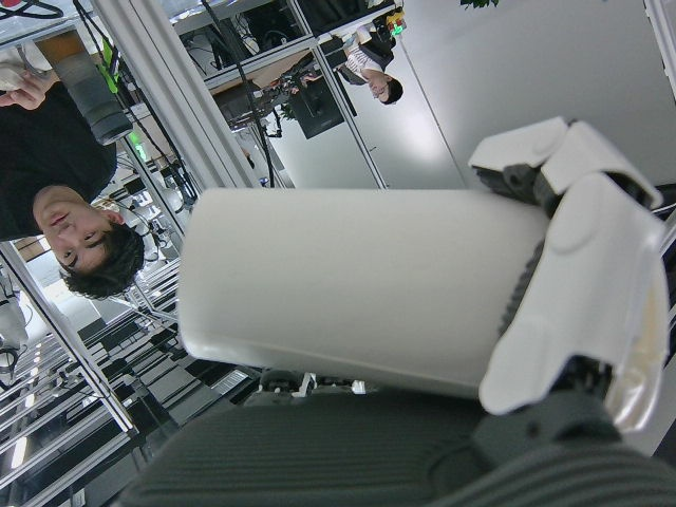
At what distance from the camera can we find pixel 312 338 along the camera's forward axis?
0.385ft

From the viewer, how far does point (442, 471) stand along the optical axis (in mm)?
80

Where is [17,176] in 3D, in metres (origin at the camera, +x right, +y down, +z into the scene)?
(-0.790, -0.197, 1.196)

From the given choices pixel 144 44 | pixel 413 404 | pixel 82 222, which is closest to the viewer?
pixel 413 404

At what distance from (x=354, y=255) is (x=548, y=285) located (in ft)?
0.149

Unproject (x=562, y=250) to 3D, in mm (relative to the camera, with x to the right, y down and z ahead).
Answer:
(39, -1, 86)

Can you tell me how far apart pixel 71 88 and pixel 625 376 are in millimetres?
1059

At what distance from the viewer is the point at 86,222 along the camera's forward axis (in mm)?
1156

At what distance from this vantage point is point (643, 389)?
0.306 ft

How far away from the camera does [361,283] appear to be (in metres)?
0.114

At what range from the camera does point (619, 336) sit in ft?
0.263

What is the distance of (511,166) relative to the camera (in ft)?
0.362

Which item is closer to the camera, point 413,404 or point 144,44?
point 413,404

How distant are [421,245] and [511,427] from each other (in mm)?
47

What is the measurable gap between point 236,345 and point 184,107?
492mm

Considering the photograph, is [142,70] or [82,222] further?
[82,222]

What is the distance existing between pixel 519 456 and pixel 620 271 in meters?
0.035

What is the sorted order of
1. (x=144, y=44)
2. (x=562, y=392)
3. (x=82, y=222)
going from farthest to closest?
(x=82, y=222) > (x=144, y=44) > (x=562, y=392)

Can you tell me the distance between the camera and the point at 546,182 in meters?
0.100

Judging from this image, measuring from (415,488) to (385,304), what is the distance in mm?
44

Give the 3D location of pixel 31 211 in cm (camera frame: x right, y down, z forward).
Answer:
(-77.2, -11.3, 122.1)

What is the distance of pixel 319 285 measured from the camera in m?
0.116

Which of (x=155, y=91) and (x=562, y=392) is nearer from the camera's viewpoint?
(x=562, y=392)
